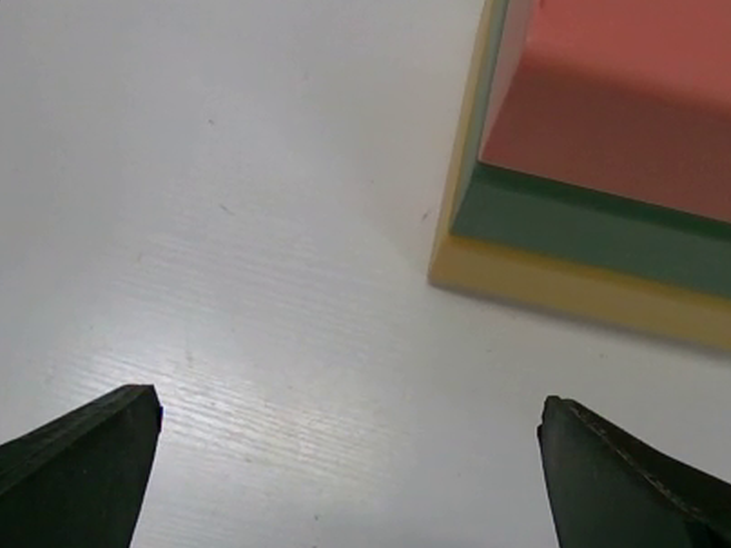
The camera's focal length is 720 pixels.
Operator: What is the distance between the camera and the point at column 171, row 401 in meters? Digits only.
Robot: 0.382
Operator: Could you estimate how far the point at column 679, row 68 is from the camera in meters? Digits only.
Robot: 0.200
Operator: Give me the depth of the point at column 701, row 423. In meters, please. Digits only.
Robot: 0.390
